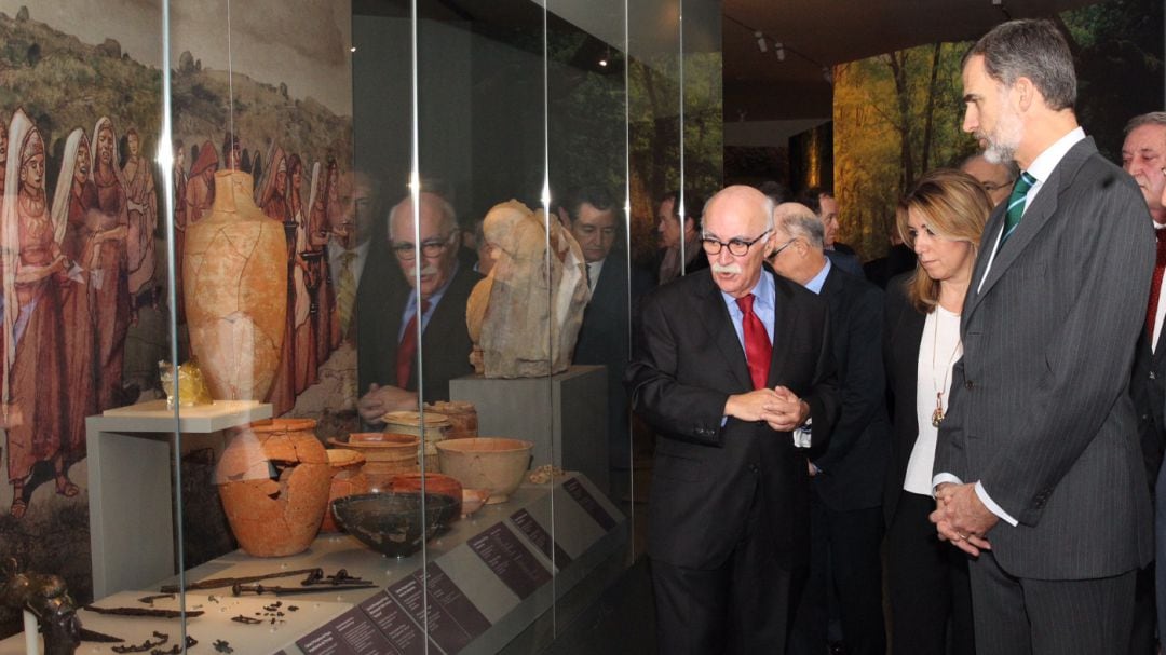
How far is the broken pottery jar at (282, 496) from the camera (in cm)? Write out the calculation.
Edges: (274, 418), (274, 557)
Real span ≈ 31.9 cm
Apparent span = 557 - 418 = 139 px
Focal length ≈ 1190 px
Distance from the camera = focal length × real span / apparent span = 1190 × 31.9 / 139 = 273.1 cm
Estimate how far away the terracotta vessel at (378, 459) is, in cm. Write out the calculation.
Edges: (328, 442), (419, 442)
Real span ≈ 24.3 cm
Apparent span = 419 - 328 = 91 px
Distance from the camera = focal length × real span / apparent span = 1190 × 24.3 / 91 = 317.8 cm
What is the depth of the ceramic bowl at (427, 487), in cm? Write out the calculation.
Edges: (388, 482), (462, 510)
Real span ≈ 23.1 cm
Apparent span = √((462 - 388)² + (510 - 482)²) = 79 px
Distance from the camera = focal length × real span / apparent span = 1190 × 23.1 / 79 = 348.0 cm
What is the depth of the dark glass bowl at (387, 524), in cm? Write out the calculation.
Edges: (331, 512), (458, 514)
Real span ≈ 34.5 cm
Apparent span = √((458 - 331)² + (514 - 512)²) = 127 px
Distance from the camera = focal length × real span / apparent span = 1190 × 34.5 / 127 = 323.3 cm
